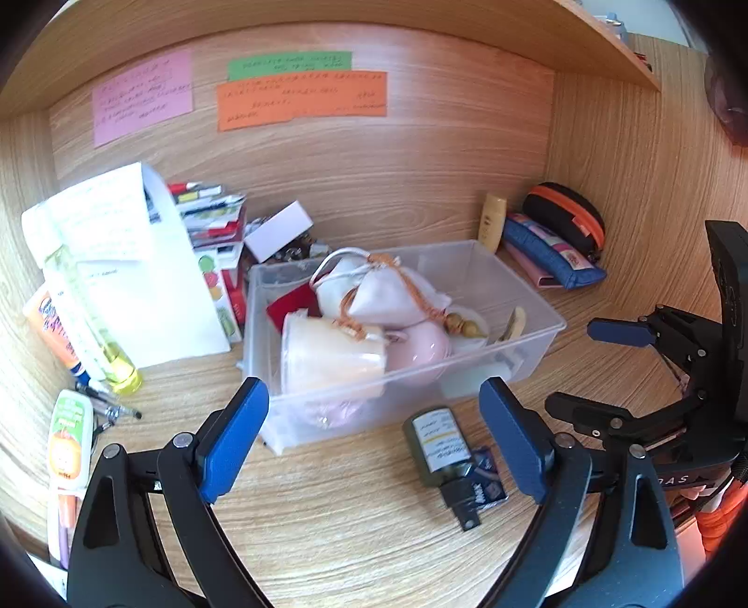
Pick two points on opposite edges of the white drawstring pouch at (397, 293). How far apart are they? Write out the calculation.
True size ≈ 11.5 cm
Endpoints: (312, 276), (450, 304)
Size in the image = √((450 - 312)² + (304 - 276)²) = 141 px
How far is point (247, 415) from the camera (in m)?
0.088
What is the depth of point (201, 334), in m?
0.257
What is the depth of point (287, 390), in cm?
16.2
